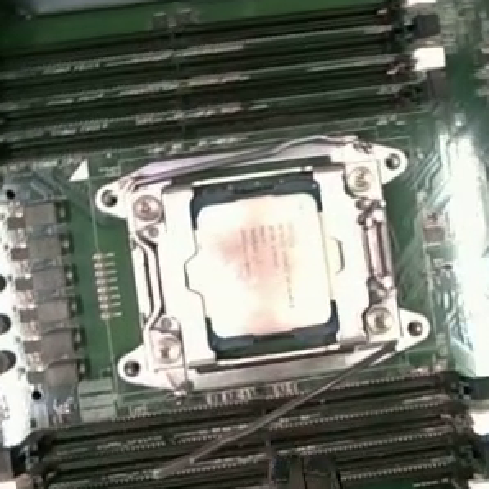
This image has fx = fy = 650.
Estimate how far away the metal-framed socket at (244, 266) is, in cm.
21.2
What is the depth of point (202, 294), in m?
0.210
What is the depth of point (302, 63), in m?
0.218
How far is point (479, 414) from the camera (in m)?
0.202
